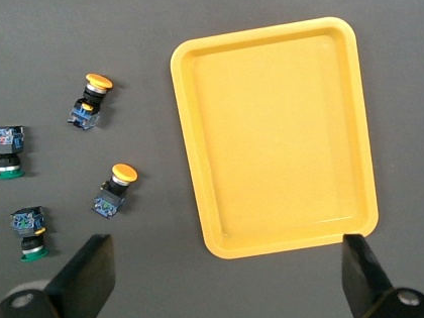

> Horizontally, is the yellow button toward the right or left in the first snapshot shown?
Left.
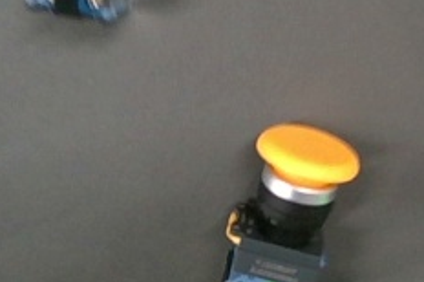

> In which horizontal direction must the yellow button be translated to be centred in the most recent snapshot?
Left.
